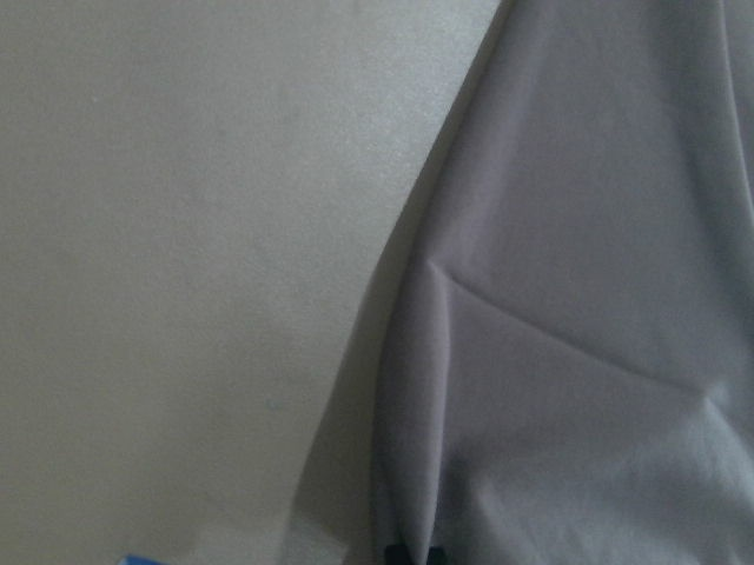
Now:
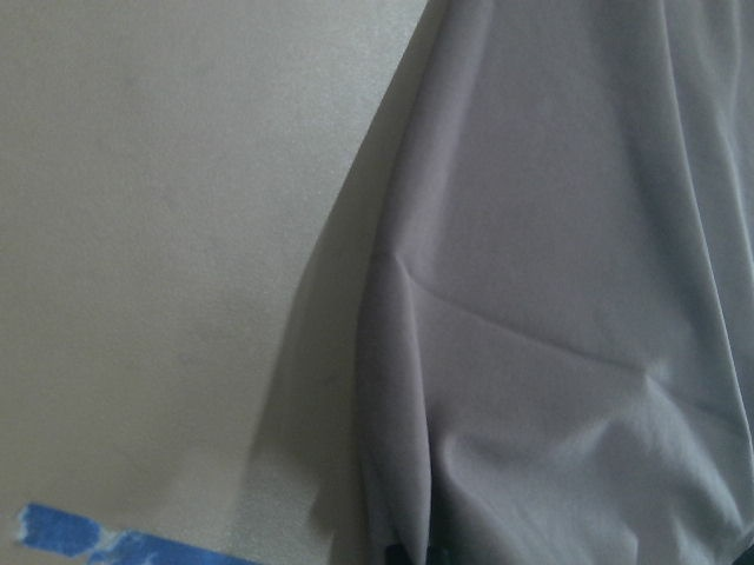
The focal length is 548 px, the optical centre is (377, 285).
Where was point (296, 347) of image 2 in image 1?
[351, 383]
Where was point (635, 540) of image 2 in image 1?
out of view
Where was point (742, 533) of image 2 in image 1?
out of view
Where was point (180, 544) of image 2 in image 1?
out of view
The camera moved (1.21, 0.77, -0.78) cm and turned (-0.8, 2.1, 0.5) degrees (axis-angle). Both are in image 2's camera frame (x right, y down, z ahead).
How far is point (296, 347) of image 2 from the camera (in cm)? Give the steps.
Same point in image 1: (351, 383)
Lens distortion: small
Corrected for the turn = (351, 383) rotated by (0.8, -2.1, -0.5) degrees = (332, 376)
Parallax in x = 332 - 296 = 36 px
Pixels from centre = 332 - 377 = -45 px
Depth = (focal length · move right - pixels from centre · move ahead) / parallax = (548 · 1.21 - (-45) · (-0.78)) / 36 = (663.08 - 35.1) / 36 = 627.98 / 36 = 17.4 cm
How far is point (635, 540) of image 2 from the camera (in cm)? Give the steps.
Same point in image 1: out of view, so can't triangulate
Depth by eye ≈ 27.0 cm
